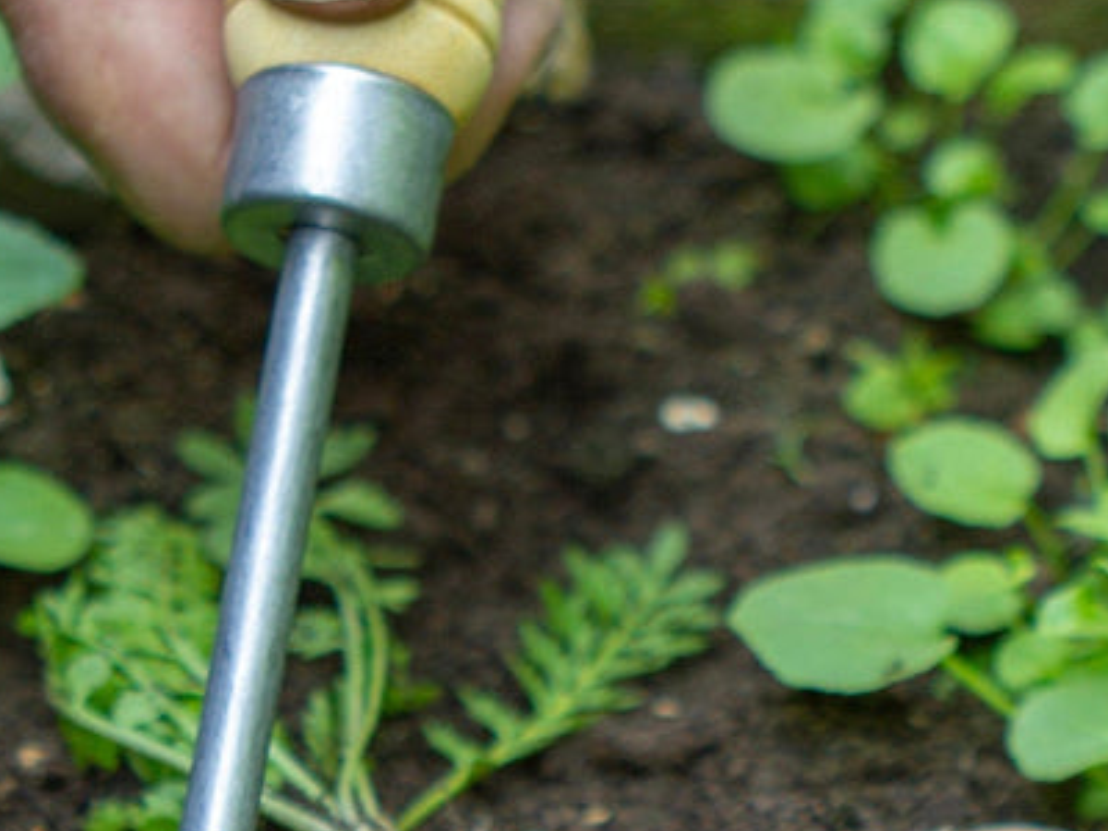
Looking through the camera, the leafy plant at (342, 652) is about 42 centimeters away.
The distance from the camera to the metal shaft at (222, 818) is 36 centimeters.
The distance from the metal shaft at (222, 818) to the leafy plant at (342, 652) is 7 centimeters.
